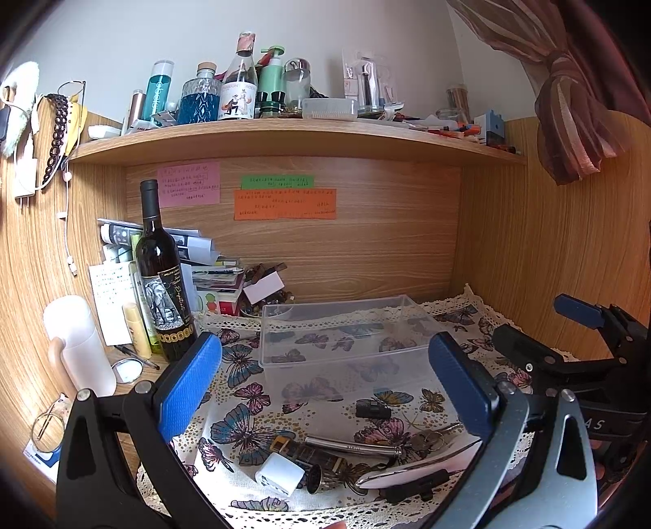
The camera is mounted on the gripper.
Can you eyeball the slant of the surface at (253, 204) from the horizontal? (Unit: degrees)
89 degrees
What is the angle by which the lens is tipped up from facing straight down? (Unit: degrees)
71 degrees
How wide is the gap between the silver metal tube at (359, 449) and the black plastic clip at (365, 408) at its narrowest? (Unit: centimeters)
4.9 cm
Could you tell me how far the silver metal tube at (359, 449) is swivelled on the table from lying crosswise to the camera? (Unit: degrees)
12 degrees
